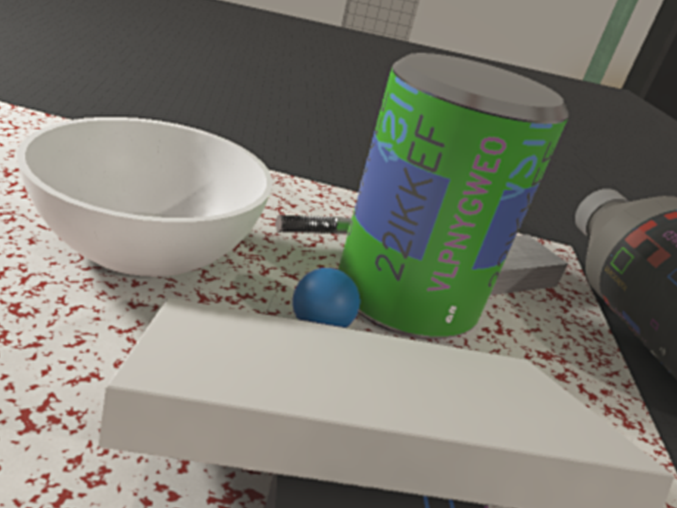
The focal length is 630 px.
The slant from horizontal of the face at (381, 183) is 90°.
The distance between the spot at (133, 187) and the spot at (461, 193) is 17 cm.
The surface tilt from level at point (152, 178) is 55°.
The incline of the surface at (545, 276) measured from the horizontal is 90°.
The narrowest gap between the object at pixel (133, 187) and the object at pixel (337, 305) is 3 cm.
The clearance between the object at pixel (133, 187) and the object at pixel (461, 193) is 4 cm.
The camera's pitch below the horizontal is 28°.
